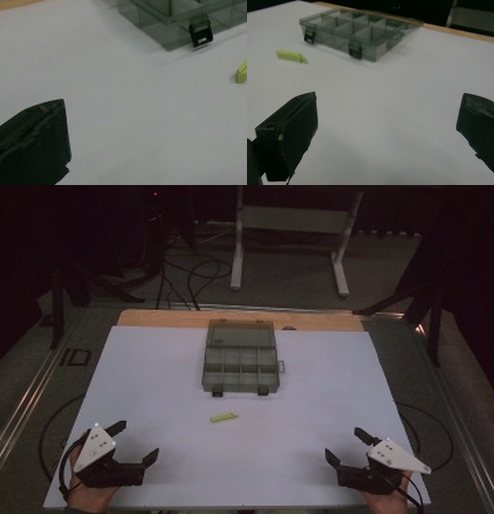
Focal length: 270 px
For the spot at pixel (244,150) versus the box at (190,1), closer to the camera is the spot at pixel (244,150).
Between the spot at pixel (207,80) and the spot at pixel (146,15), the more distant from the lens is the spot at pixel (146,15).
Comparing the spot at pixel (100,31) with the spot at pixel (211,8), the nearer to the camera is the spot at pixel (211,8).
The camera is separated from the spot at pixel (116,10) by 15.3 inches.
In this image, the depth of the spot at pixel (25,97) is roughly 10.5 inches.
